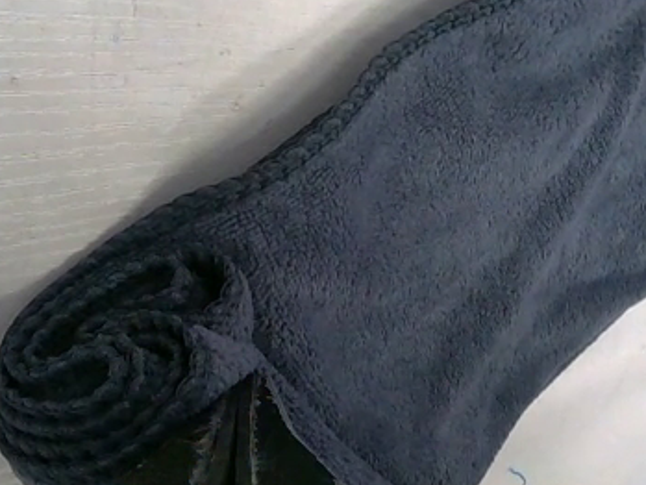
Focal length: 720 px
Is it the case that the surface at [23, 345] is closer to the camera than the surface at [374, 374]? (Y/N)

Y

Is it the case that the surface at [247, 441] is closer to the camera than the surface at [243, 286]? (Y/N)

Y

Is it the case that the surface at [76, 398] is closer to the camera than the surface at [298, 252]? (Y/N)

Y

